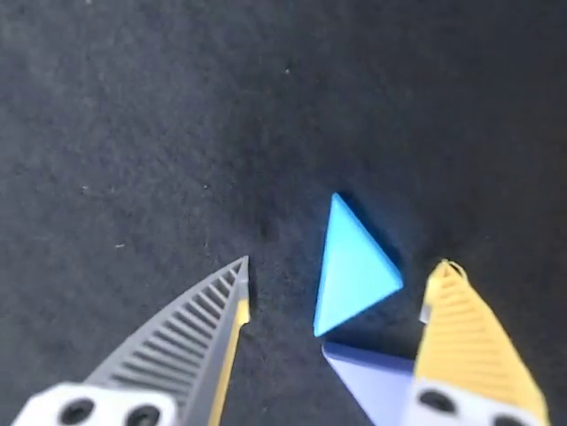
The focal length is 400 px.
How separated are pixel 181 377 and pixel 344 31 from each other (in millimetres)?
89

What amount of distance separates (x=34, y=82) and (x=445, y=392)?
12.8 centimetres

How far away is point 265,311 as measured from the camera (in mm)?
131

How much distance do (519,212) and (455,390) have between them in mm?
59

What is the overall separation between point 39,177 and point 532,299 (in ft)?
0.501

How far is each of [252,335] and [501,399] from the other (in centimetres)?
7.8

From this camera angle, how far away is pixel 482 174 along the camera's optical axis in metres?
0.109

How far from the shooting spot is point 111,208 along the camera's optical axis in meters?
0.126

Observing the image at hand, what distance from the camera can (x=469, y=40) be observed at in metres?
0.099

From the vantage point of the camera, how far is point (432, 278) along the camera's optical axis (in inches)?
4.60

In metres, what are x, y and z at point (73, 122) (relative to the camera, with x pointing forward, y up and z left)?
(0.118, 0.025, 0.058)

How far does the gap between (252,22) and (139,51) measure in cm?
3.2

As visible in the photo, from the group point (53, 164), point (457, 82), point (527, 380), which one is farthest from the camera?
point (53, 164)

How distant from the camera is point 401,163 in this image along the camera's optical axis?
0.363 feet

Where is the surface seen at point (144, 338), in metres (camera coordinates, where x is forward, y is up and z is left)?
(0.090, -0.029, 0.029)

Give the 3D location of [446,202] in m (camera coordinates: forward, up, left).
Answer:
(0.112, 0.002, -0.048)

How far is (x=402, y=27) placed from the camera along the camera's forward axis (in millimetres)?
100

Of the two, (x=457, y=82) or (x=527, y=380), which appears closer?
(x=527, y=380)

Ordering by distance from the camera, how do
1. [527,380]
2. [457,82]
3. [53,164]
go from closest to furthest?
1. [527,380]
2. [457,82]
3. [53,164]

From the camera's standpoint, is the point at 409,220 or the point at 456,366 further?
the point at 409,220

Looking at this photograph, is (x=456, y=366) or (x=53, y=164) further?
(x=53, y=164)

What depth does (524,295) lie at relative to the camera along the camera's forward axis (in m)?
0.119

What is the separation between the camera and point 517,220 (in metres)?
0.112
